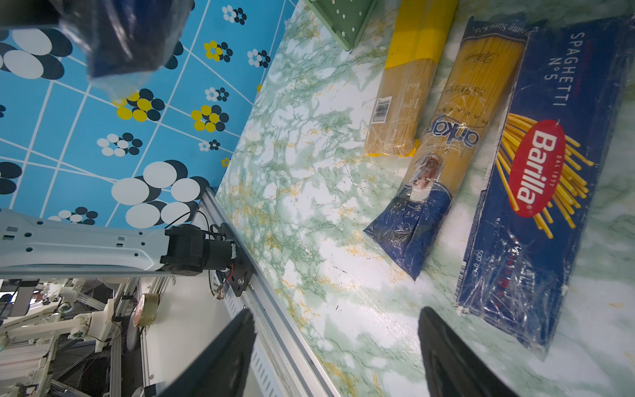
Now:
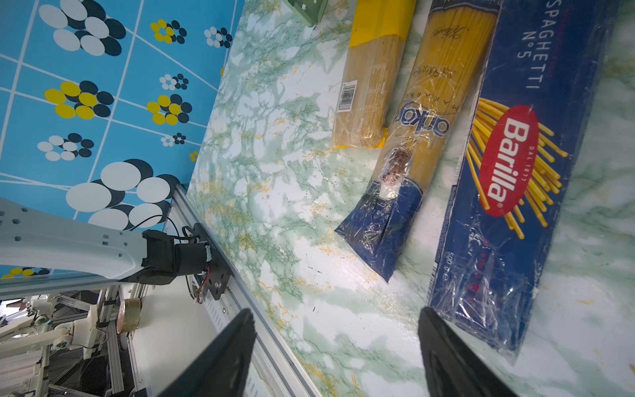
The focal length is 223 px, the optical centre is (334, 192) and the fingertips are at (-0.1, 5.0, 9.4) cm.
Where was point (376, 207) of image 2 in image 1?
[407, 208]
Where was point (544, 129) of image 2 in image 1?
[571, 140]
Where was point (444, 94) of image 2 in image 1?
[474, 109]
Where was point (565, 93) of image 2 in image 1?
[590, 110]
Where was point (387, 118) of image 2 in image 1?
[418, 131]
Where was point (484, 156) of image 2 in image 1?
[513, 163]
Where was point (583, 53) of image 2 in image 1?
[606, 77]
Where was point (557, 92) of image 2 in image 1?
[582, 110]
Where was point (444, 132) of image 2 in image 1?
[473, 143]
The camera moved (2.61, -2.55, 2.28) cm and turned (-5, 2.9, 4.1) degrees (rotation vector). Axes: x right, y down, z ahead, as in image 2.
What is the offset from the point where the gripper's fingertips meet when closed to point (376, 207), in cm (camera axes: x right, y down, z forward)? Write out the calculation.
Same point in image 1: (407, 208)
Lens distortion: small
With the camera's turn undone = (407, 208) rotated by (5, -2.9, -4.1) degrees = (395, 184)
Parallax in y = 184 - 207 = -23 px
Pixels from centre = 184 - 192 = -8 px
Depth = (focal length * move down - pixels from centre * move ahead) / parallax = (223 * (-2.55) - (-8) * 2.28) / (-23) = (-568.65 - (-18.24)) / (-23) = -550.41 / (-23) = 23.9 cm
Right of the camera = (x - centre x) * depth / focal length = (376 - 334) * 23.9 / 223 = 4.5 cm
Down from the camera = (y - centre y) * depth / focal length = (207 - 192) * 23.9 / 223 = 1.6 cm
Offset = (right, down, depth) - fingertips = (4.5, 1.6, 23.9) - (-0.1, 5.0, 9.4) = (4.6, -3.4, 14.5) cm
Is that point where the fingertips would close? no
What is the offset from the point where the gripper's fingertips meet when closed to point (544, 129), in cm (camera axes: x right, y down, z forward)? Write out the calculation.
Same point in image 1: (571, 140)
Lens distortion: small
With the camera's turn undone = (571, 140) rotated by (5, -2.9, -4.1) degrees = (549, 106)
Parallax in y = 106 - 129 = -23 px
Pixels from centre = 106 - 192 = -86 px
Depth = (focal length * move down - pixels from centre * move ahead) / parallax = (223 * (-2.55) - (-86) * 2.28) / (-23) = (-568.65 - (-196.08)) / (-23) = -372.57 / (-23) = 16.2 cm
Right of the camera ≈ 15.3 cm
Down from the camera ≈ -4.4 cm
Offset = (right, down, depth) - fingertips = (15.3, -4.4, 16.2) - (-0.1, 5.0, 9.4) = (15.4, -9.4, 6.8) cm
Is that point where the fingertips would close? no
